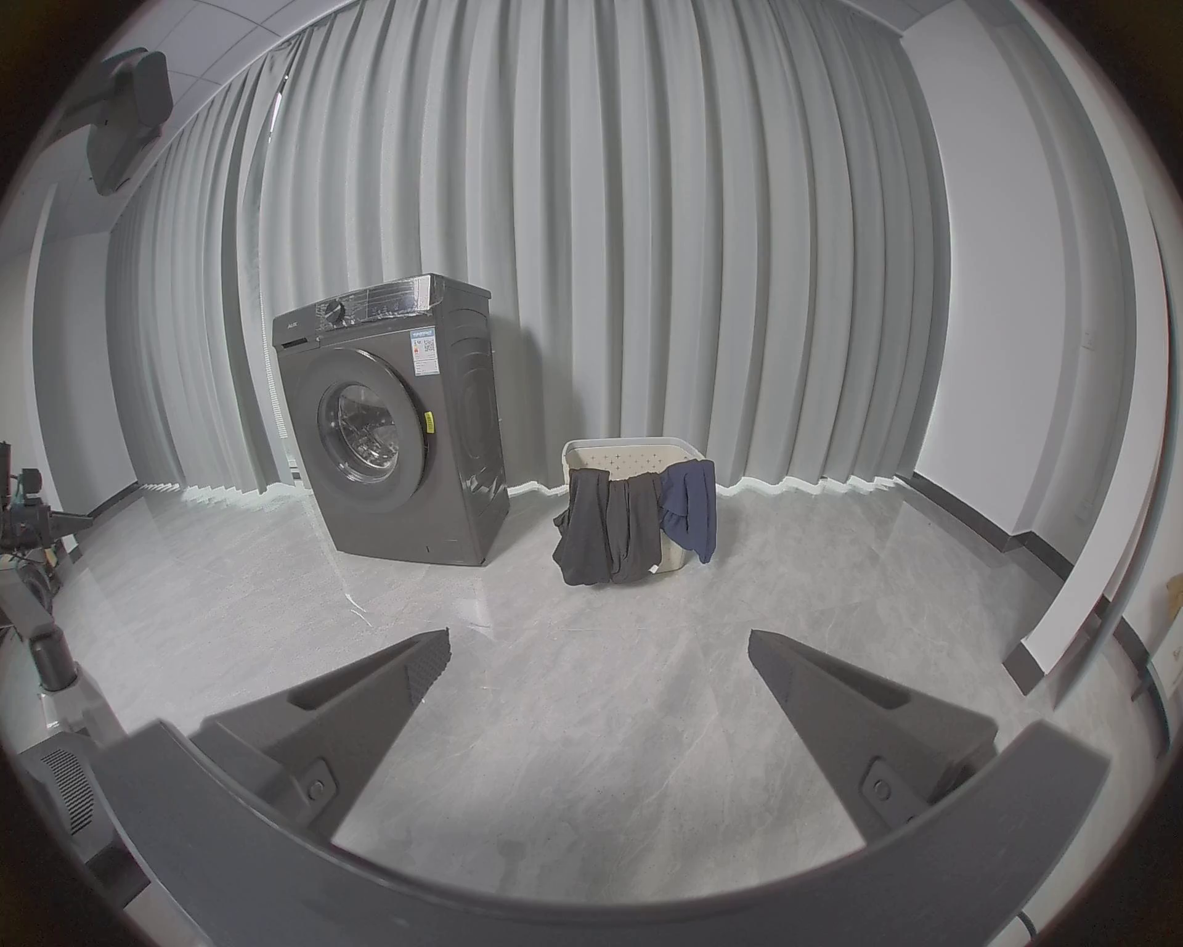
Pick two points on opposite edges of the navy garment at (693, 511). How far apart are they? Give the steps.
Physical size ~ 13.8 cm
Endpoints: (662, 511), (716, 511)
Apparent size = 716 - 662 = 54 px
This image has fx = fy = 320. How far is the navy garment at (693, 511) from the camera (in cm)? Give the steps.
Depth = focal length * physical size / apparent size = 320 * 13.8 / 54 = 81.8 cm
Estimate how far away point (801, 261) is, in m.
0.991
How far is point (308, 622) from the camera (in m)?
0.687
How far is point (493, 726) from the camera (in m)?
0.516
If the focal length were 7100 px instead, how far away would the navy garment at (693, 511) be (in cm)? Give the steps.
Depth = focal length * physical size / apparent size = 7100 * 13.8 / 54 = 1814.4 cm
